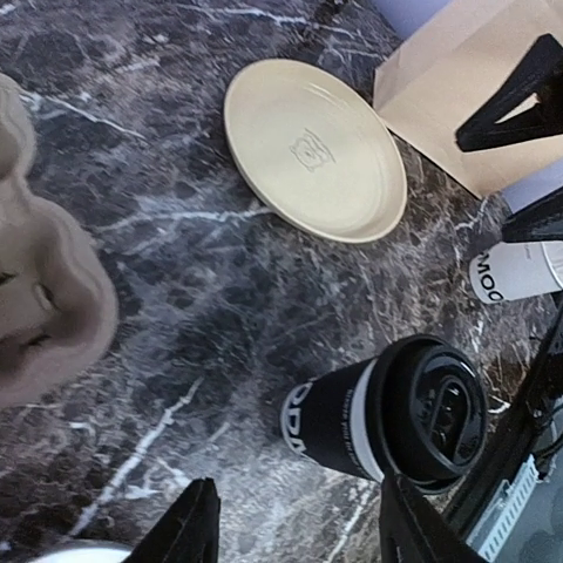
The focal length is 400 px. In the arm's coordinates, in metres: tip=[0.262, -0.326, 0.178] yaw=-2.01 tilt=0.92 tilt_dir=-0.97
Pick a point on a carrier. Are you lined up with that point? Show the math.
Carrier: pixel (7, 305)
Where the gripper would land if lowered straight down: (149, 448)
Offset right in the picture ≈ -0.097 m
Offset up in the picture ≈ 0.077 m
Picture right, in the arm's axes = (cos(yaw), sin(yaw)) = (cos(-2.01), sin(-2.01)) = (-0.425, -0.905)
Picture up, in the arm's axes = (-sin(yaw), cos(yaw)) = (0.905, -0.425)
Move = offset right × picture right + offset up × picture up = -0.097 × (-0.425, -0.905) + 0.077 × (0.905, -0.425) = (0.111, 0.055) m
Target = tip + move = (0.262, -0.326) + (0.111, 0.055) = (0.373, -0.271) m
Distance to move = √(0.111² + 0.055²) = 0.124 m
Lined up (within 0.02 m)? 0.124 ≥ 0.02, so no
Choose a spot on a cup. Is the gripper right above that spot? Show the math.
Cup: pixel (388, 411)
Where the gripper would land if lowered straight down: (149, 448)
Offset right in the picture ≈ 0.084 m
Offset up in the picture ≈ 0.022 m
Picture right, in the arm's axes = (cos(yaw), sin(yaw)) = (cos(-2.01), sin(-2.01)) = (-0.425, -0.905)
Picture up, in the arm's axes = (-sin(yaw), cos(yaw)) = (0.905, -0.425)
Move = offset right × picture right + offset up × picture up = 0.084 × (-0.425, -0.905) + 0.022 × (0.905, -0.425) = (-0.016, -0.085) m
Target = tip + move = (0.262, -0.326) + (-0.016, -0.085) = (0.246, -0.411) m
Distance to move = √((-0.016)² + (-0.085)²) = 0.086 m
Lined up (within 0.02 m)? 0.086 ≥ 0.02, so no
